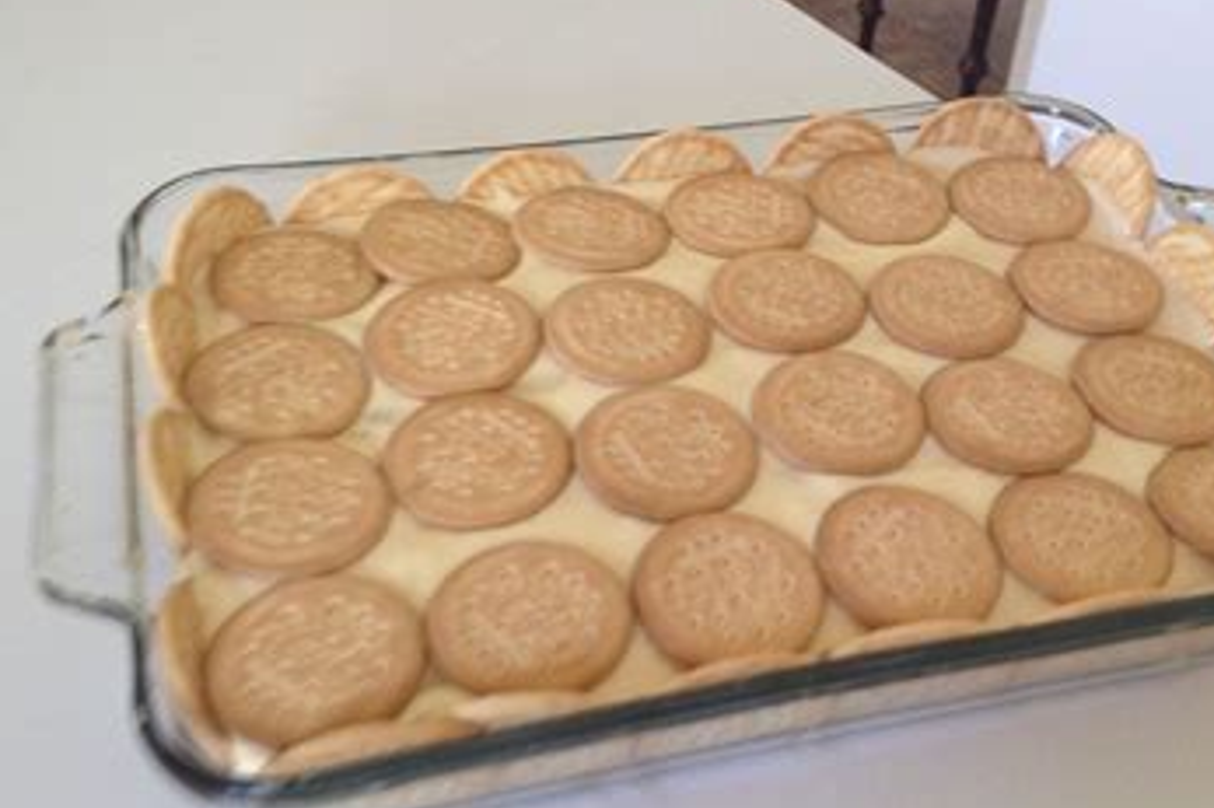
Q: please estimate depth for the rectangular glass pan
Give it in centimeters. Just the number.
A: 56.9
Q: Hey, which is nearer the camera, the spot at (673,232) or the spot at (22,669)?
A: spot at (22,669)
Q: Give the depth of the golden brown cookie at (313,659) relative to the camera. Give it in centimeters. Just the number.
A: 57.8
